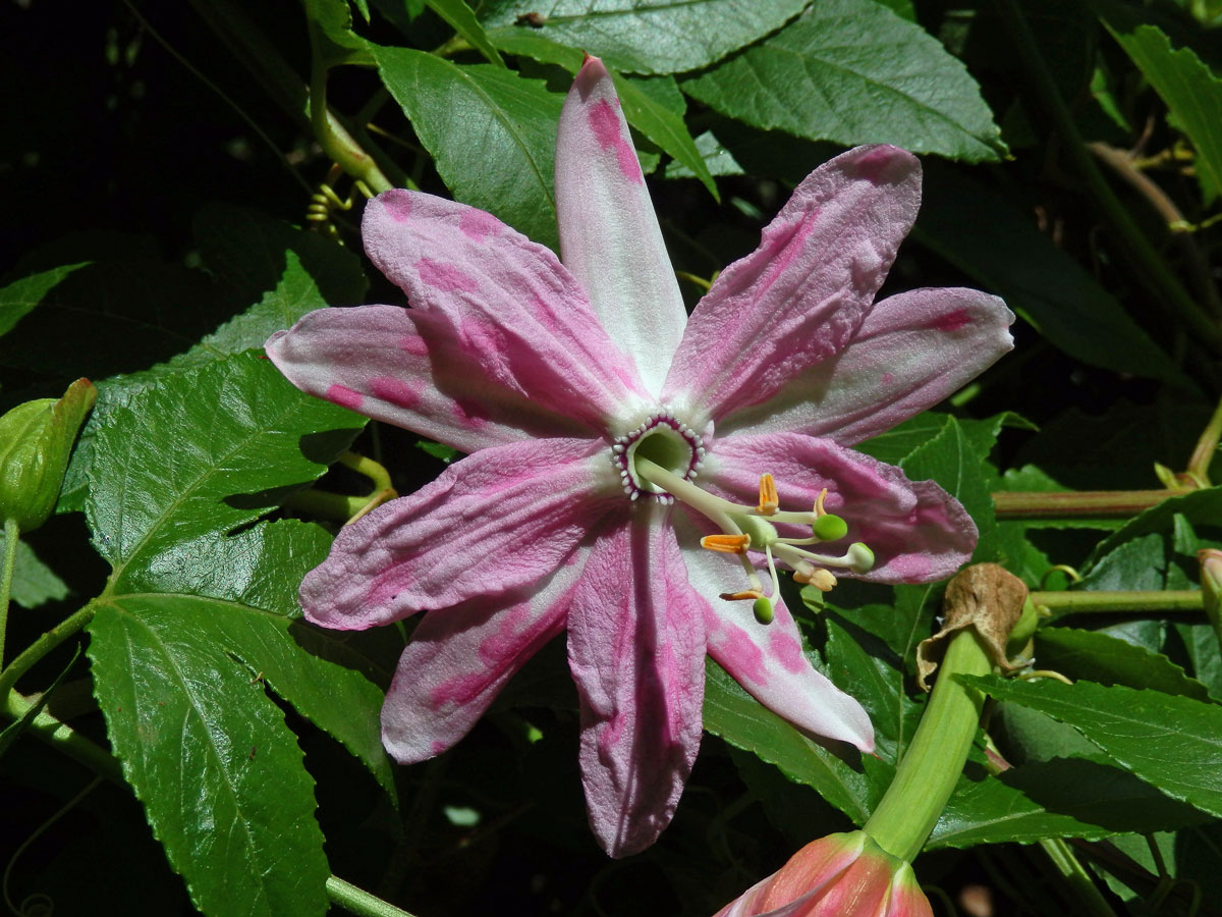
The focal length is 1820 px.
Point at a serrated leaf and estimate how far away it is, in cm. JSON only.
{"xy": [1056, 805], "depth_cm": 26.7}
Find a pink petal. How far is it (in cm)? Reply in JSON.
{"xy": [636, 680], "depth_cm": 24.4}
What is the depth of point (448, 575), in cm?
23.7
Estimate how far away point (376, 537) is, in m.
0.233
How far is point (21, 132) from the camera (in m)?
0.334
